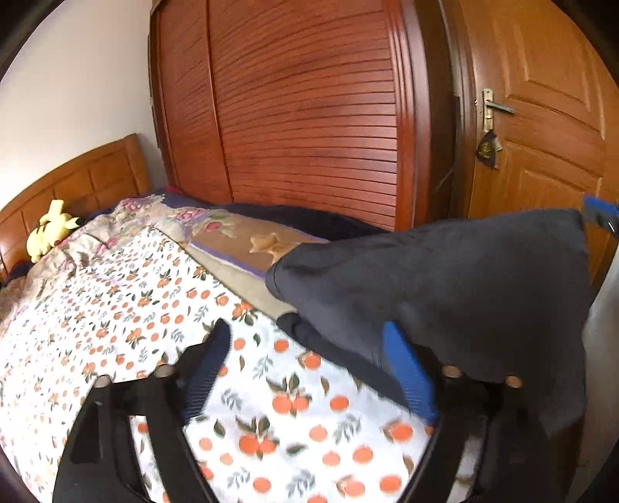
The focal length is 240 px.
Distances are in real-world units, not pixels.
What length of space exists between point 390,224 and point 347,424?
1.409 feet

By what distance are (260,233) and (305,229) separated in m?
0.103

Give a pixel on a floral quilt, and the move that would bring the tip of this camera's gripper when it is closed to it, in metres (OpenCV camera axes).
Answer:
(201, 228), offset (-0.290, -0.121, 0.468)

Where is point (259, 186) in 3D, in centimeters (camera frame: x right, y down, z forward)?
(-16.2, -24.7, 75.5)

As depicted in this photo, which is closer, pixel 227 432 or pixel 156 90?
pixel 227 432

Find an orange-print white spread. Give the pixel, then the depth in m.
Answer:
(128,310), 0.422 m

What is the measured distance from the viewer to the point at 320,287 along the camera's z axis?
22.8 centimetres

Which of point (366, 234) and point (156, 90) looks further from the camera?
point (156, 90)

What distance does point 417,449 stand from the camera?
0.502ft

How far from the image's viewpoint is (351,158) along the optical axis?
19.67 inches

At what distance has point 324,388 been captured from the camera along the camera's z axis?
0.243 m

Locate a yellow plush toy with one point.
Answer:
[50,228]

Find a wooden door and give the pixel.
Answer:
[542, 136]

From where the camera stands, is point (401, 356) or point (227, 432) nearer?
point (401, 356)

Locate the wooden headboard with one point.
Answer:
[77,182]

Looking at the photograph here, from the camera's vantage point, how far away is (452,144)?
631 mm

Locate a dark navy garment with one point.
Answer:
[445,286]

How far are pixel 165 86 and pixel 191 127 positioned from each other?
18.91 inches

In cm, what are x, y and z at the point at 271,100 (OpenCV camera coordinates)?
(-10.4, -44.6, 54.7)

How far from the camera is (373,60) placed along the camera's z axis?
0.336 meters

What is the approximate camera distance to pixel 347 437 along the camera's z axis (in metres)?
0.190

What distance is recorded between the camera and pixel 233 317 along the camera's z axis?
355mm

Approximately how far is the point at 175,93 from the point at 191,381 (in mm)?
1394
